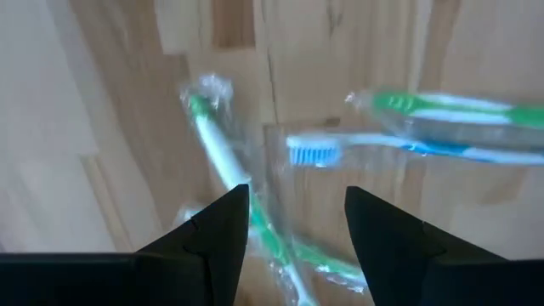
The camera sees the spot at pixel column 338, row 22 at a depth of 13.1 cm.
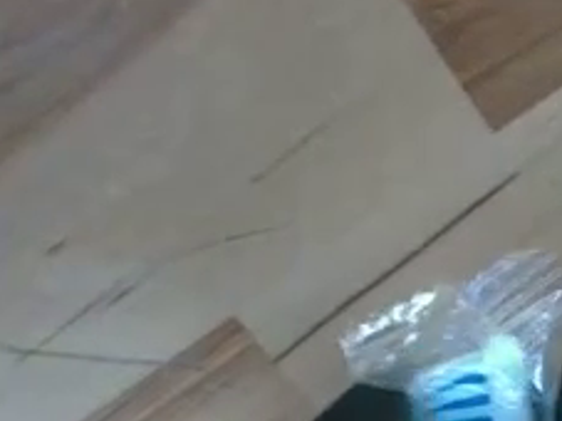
The camera sees the spot at pixel column 33, row 300 at a depth of 9.6 cm.
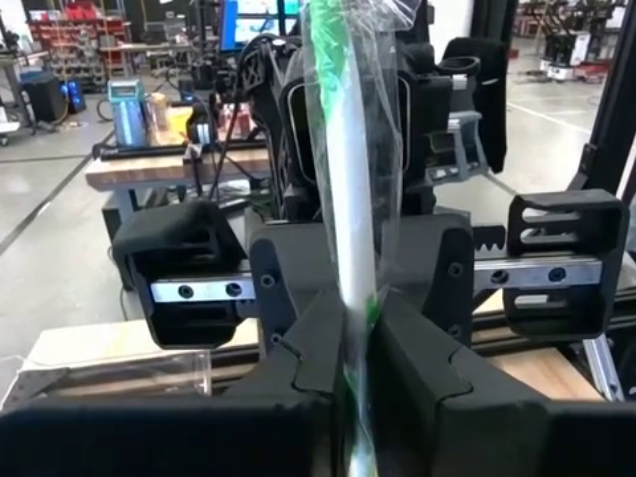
The camera sees the spot at pixel column 24, row 380 at a depth of 55.4 cm.
